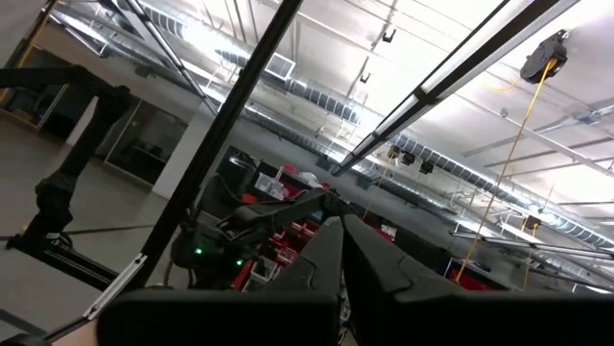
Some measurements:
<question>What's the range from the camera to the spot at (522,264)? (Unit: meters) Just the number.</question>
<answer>4.462</answer>
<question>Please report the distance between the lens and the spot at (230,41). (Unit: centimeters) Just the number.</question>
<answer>367.4</answer>
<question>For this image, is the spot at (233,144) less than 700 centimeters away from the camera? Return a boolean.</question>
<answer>true</answer>
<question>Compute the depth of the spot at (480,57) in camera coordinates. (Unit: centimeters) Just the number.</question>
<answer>155.2</answer>
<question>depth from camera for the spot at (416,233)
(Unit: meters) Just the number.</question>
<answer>4.695</answer>
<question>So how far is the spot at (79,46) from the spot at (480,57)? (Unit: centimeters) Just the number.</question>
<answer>559.2</answer>
